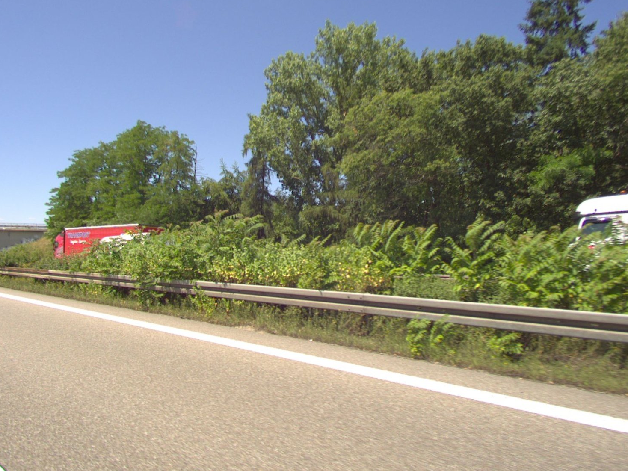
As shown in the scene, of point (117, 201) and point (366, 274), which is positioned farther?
point (117, 201)

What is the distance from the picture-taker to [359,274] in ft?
23.9

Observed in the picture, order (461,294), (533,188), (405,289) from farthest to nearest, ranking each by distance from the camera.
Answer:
(533,188)
(405,289)
(461,294)

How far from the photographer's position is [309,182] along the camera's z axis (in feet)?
175

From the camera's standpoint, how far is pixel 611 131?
2735cm

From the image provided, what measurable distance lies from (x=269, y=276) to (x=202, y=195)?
51292 millimetres

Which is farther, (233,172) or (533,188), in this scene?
(233,172)

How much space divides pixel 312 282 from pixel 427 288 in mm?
2089

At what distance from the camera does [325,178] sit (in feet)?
179

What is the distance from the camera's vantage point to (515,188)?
28.7 metres

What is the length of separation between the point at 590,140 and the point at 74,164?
2637 inches

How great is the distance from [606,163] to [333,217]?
2926 centimetres

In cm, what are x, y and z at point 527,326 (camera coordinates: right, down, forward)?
(254, 106, 540)

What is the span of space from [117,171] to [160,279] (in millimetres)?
60992

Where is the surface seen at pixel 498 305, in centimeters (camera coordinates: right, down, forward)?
(226, 85, 556)

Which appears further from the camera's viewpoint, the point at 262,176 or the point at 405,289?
the point at 262,176

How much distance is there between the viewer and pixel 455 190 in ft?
111

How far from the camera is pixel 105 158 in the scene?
207 feet

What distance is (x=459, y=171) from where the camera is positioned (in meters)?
30.6

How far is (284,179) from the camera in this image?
54.9 meters

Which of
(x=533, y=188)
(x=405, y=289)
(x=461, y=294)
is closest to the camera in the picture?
(x=461, y=294)

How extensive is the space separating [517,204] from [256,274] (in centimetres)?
2362

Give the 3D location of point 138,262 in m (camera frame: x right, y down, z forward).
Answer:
(-4.48, 0.67, 10.50)
